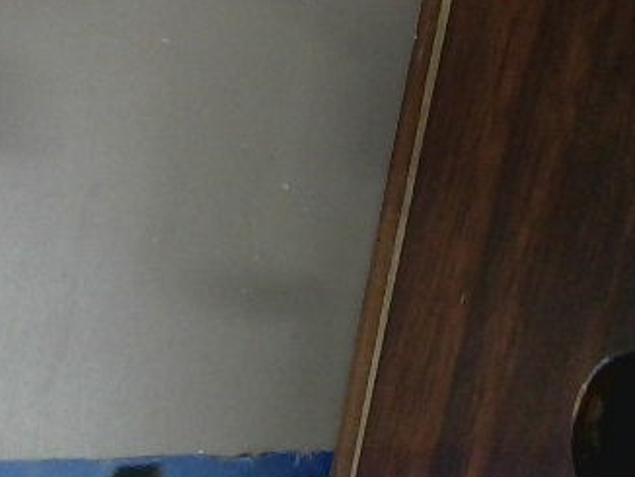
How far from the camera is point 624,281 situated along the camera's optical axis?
0.180m

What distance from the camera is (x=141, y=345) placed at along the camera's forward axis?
0.824 ft

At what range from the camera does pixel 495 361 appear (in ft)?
0.711

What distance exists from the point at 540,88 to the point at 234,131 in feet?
0.277

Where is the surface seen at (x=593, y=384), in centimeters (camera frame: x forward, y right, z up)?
(18.7, 5.7, -3.0)

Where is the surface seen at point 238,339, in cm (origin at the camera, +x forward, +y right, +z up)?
(26.2, -2.2, -2.8)

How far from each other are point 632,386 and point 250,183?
118mm

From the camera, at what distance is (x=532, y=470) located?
201 millimetres

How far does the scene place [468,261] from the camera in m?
0.230

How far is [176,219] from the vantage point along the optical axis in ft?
0.806

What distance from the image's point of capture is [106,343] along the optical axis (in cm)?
24.7

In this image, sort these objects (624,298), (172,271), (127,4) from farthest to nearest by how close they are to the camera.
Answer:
1. (172,271)
2. (127,4)
3. (624,298)

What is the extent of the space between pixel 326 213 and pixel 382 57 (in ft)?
0.159

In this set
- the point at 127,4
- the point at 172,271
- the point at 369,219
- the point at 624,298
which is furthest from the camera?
the point at 369,219

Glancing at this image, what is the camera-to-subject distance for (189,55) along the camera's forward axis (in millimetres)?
235

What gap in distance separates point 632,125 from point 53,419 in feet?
0.539

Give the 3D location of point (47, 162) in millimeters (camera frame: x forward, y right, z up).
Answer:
(229, -67, 19)

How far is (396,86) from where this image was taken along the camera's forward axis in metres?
0.263

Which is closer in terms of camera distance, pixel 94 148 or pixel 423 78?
pixel 94 148

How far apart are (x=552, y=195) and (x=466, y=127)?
1.59 inches

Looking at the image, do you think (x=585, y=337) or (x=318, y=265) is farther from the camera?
(x=318, y=265)
